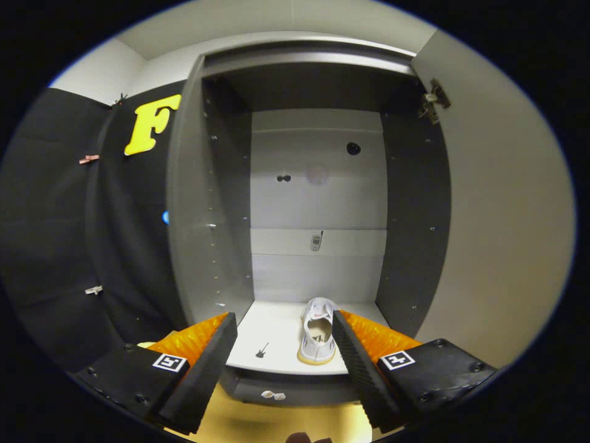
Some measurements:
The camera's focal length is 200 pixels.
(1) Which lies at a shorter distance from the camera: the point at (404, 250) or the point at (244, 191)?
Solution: the point at (404, 250)
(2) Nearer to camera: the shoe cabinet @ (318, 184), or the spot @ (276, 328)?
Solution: the spot @ (276, 328)
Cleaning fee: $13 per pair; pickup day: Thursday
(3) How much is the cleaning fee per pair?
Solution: $13 per pair
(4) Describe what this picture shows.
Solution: A fisheye view shows a two-fingered gripper with orange pads in front of an open dark cabinet holding a white shoe, with black cloth hanging to the left.
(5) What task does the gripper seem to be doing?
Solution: It seems to be placing a shoe in a cabinet or taking it out.
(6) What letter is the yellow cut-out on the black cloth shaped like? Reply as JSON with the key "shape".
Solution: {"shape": "letter F"}
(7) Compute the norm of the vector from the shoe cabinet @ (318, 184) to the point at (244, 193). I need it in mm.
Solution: 174 mm
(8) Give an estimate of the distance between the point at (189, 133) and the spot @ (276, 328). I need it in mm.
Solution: 437 mm
